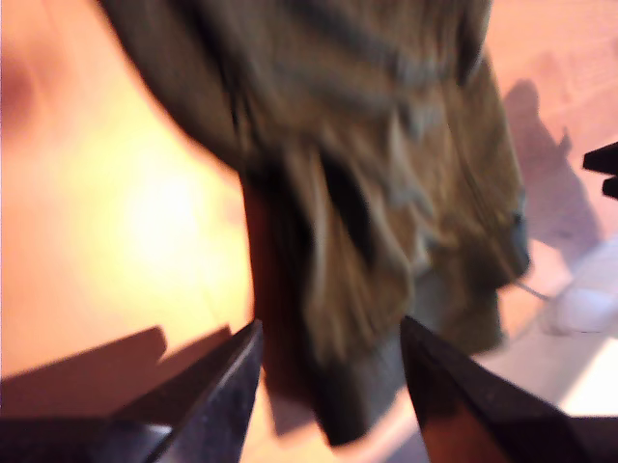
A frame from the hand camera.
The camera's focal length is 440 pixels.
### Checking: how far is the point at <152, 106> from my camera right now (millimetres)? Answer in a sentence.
Measured from the camera, the point at <152, 106> is 164 millimetres away.

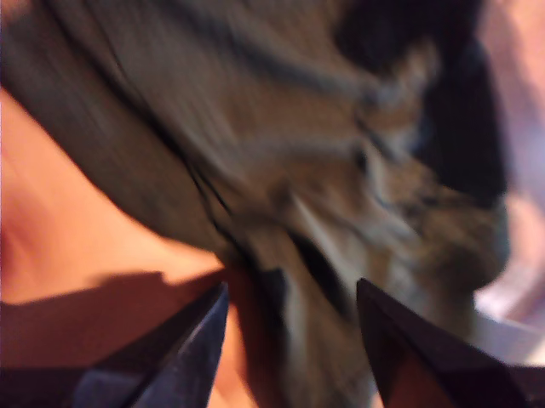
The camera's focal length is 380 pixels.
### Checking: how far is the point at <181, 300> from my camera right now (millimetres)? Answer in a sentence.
Measured from the camera, the point at <181, 300> is 167 millimetres away.

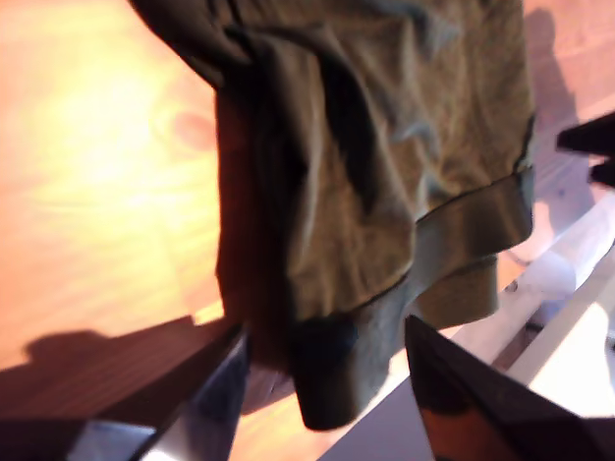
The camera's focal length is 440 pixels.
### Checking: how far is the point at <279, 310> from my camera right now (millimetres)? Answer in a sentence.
Measured from the camera, the point at <279, 310> is 171 millimetres away.

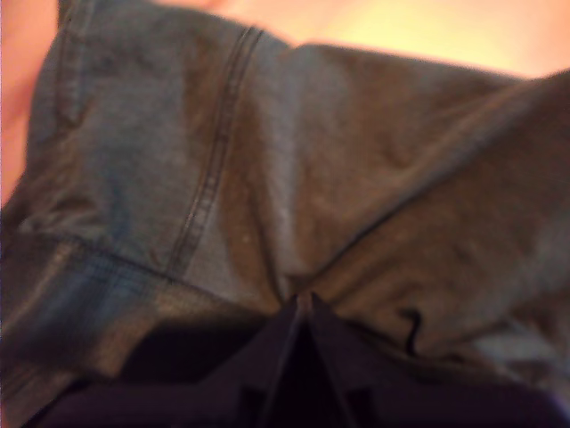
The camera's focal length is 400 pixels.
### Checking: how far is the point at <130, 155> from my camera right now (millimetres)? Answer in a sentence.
Measured from the camera, the point at <130, 155> is 153 millimetres away.

